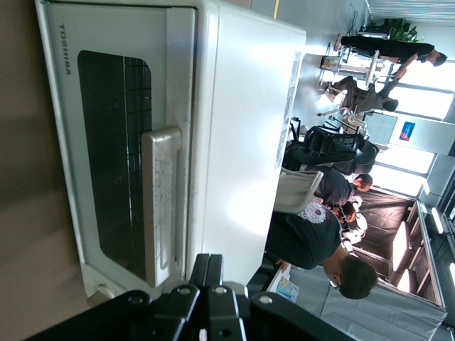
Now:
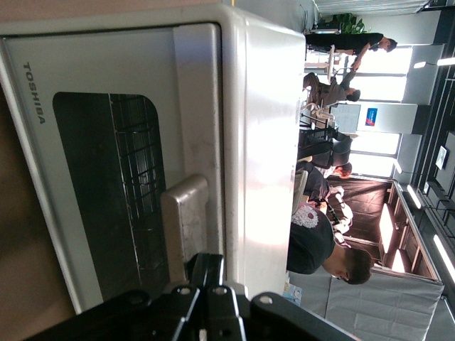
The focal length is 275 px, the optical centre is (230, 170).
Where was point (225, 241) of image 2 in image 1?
[189, 185]
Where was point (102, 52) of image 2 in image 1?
[116, 21]
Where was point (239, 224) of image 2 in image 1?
[201, 172]
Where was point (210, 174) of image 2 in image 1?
[183, 127]
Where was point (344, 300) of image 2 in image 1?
[341, 307]
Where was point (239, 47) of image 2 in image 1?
[212, 29]
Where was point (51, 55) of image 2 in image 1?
[81, 19]
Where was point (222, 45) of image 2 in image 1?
[199, 25]
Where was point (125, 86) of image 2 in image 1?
[130, 50]
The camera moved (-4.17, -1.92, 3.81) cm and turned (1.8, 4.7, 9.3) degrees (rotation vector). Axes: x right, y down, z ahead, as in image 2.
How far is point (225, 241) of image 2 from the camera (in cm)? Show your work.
Match in image 1: (189, 185)
Lens distortion: small
Corrected for the turn = (189, 185) rotated by (-1.8, -4.7, -9.3) degrees = (169, 202)
Disparity in x = 169 − 225 = -56 px
Pixels from centre = 169 − 230 = -61 px
Depth = (focal length × move right − pixels from centre × move ahead) ÷ disparity = (275 × (-4.17) − (-61) × 3.81) ÷ (-56) = (-1146.75 − (-232.41)) ÷ (-56) = -914.34 ÷ (-56) = 16.3 cm
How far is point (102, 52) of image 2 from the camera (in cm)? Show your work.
Match in image 1: (116, 21)
Lens distortion: small
Corrected for the turn = (116, 21) rotated by (-1.8, -4.7, -9.3) degrees = (68, 49)
Disparity in x = 68 − 102 = -34 px
Pixels from centre = 68 − 230 = -162 px
Depth = (focal length × move right − pixels from centre × move ahead) ÷ disparity = (275 × (-4.17) − (-162) × 3.81) ÷ (-34) = (-1146.75 − (-617.22)) ÷ (-34) = -529.53 ÷ (-34) = 15.6 cm
